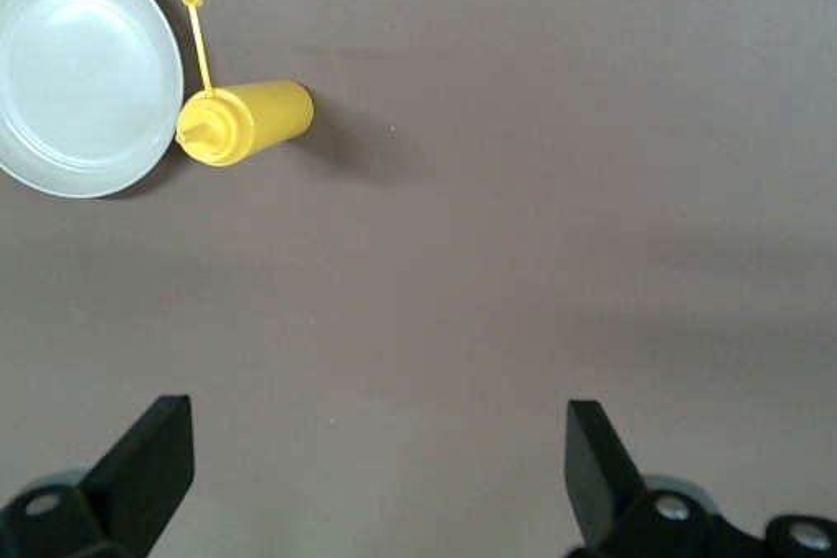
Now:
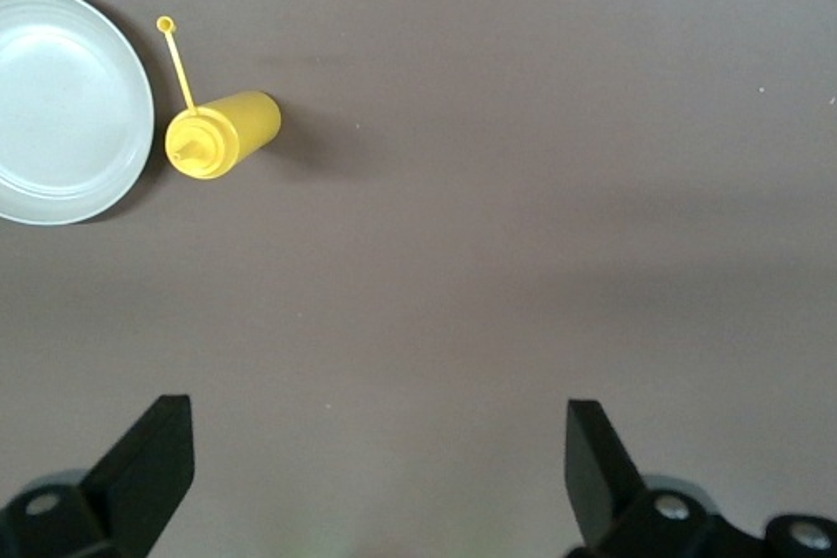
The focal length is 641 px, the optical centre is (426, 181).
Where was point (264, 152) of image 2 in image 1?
[292, 146]
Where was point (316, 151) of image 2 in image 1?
[346, 150]
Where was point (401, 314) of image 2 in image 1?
[419, 335]
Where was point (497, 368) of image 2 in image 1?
[517, 408]
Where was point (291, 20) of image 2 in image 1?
[334, 10]
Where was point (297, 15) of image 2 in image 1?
[342, 5]
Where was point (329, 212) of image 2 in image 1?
[354, 216]
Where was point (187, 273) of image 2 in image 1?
[202, 263]
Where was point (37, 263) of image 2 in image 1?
[55, 235]
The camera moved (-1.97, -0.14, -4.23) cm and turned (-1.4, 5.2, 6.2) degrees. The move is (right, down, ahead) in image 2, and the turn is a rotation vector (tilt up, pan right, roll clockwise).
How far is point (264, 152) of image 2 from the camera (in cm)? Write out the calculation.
Match in image 1: (292, 146)
Lens distortion: small
With the camera's turn undone = (292, 146) rotated by (1.4, -5.2, -6.2) degrees = (226, 148)
Disparity in x = 226 - 264 = -38 px
Pixels from centre = 226 - 426 = -200 px
Depth = (focal length * move right - pixels from centre * move ahead) / disparity = (641 * (-1.97) - (-200) * (-4.23)) / (-38) = (-1262.77 - 846) / (-38) = -2108.77 / (-38) = 55.5 cm
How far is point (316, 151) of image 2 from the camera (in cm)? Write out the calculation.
Match in image 1: (346, 150)
Lens distortion: small
With the camera's turn undone = (346, 150) rotated by (1.4, -5.2, -6.2) degrees = (282, 146)
Disparity in x = 282 - 316 = -34 px
Pixels from centre = 282 - 426 = -144 px
Depth = (focal length * move right - pixels from centre * move ahead) / disparity = (641 * (-1.97) - (-144) * (-4.23)) / (-34) = (-1262.77 - 609.12) / (-34) = -1871.89 / (-34) = 55.1 cm
